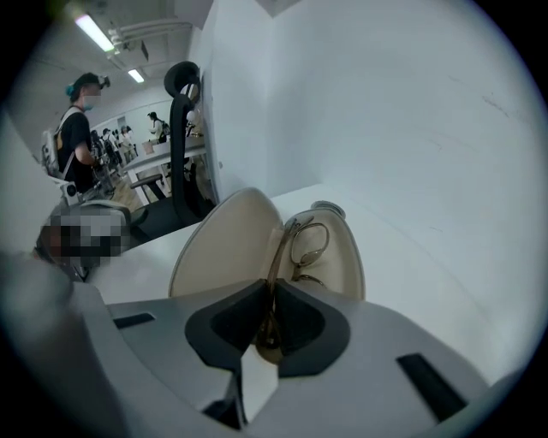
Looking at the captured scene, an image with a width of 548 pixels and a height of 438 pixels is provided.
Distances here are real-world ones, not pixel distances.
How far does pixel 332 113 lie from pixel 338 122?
28mm

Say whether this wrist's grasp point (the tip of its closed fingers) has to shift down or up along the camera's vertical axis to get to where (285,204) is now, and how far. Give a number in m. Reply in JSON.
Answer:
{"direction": "up", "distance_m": 0.075}

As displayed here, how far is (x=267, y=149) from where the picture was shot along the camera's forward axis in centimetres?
48.7

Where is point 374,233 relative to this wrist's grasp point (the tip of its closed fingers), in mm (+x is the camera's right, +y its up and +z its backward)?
(188, 20, -89)

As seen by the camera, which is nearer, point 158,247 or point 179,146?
point 158,247

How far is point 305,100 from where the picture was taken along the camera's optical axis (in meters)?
0.27

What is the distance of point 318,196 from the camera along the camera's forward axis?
0.28 meters

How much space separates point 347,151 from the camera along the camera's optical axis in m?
0.24

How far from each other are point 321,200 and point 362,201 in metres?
0.09

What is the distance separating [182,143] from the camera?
37.1cm

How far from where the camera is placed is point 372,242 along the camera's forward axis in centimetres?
18.0

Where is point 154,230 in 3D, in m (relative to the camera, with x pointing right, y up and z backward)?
(-0.598, -0.079, -0.509)

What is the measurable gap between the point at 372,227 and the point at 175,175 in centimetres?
62.8

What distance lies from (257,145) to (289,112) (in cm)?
18.9

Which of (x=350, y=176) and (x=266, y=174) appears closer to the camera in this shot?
(x=350, y=176)

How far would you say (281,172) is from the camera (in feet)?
1.53

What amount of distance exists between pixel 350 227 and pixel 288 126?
0.34 m

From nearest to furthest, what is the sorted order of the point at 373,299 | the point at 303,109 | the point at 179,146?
the point at 373,299 → the point at 303,109 → the point at 179,146

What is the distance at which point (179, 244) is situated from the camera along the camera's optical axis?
0.540ft

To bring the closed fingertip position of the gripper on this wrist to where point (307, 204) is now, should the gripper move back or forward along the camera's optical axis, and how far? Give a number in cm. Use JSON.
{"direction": "forward", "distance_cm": 14.7}

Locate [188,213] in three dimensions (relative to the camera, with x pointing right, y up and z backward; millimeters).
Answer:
(-393, 6, -535)

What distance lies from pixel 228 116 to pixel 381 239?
1.754ft

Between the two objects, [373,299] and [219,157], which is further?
[219,157]

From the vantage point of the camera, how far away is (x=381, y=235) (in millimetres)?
190

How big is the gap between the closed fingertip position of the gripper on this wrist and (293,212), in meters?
0.15

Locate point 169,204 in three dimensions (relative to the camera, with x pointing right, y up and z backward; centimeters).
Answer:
(-53.8, 5.6, -55.7)

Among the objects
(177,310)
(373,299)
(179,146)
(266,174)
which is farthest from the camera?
(266,174)
